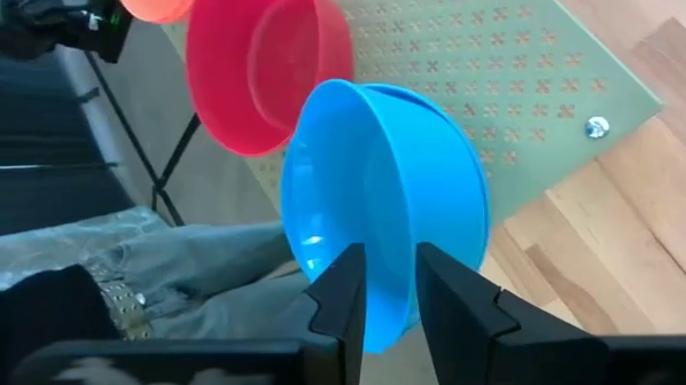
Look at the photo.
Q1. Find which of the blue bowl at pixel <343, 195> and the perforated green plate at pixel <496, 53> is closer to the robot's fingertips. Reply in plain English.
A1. It would be the blue bowl.

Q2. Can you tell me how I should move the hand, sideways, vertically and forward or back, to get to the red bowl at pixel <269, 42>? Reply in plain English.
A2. 7.7 cm to the left, 6.6 cm up and 18.6 cm forward to get there.

